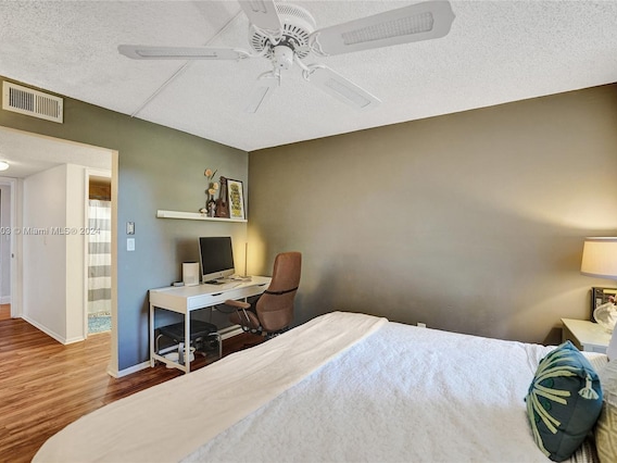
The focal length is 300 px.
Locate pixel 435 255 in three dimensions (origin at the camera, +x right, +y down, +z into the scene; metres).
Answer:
(1.20, 0.23, 2.84)

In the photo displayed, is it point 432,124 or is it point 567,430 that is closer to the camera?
point 567,430

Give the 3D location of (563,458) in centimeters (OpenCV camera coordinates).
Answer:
(79, 70, 92)

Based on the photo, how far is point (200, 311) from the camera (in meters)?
3.50

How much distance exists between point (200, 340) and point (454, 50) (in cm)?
337

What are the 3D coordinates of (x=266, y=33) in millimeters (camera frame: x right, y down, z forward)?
(-177, -839, 1262)

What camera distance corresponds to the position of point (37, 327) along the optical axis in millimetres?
4235

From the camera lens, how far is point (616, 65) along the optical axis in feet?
6.43

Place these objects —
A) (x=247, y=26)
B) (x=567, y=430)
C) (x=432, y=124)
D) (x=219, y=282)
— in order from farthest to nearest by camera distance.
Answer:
(x=219, y=282)
(x=432, y=124)
(x=247, y=26)
(x=567, y=430)

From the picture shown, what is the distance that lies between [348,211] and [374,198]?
0.33 meters

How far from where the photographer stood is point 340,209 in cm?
339

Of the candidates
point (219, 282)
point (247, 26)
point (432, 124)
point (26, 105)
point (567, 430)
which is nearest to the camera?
point (567, 430)

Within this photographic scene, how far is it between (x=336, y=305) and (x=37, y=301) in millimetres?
4330

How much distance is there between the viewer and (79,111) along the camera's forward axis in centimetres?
247

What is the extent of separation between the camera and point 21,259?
15.5 feet

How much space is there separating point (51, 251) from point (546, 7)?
17.9 feet

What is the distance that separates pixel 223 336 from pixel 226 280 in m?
0.75

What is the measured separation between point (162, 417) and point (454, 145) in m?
2.92

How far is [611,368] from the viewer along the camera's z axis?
1056 millimetres

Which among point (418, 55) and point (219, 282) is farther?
point (219, 282)

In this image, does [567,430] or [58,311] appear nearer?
[567,430]

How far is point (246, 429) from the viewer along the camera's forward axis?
1049 mm

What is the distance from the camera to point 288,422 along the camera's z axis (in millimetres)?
1100
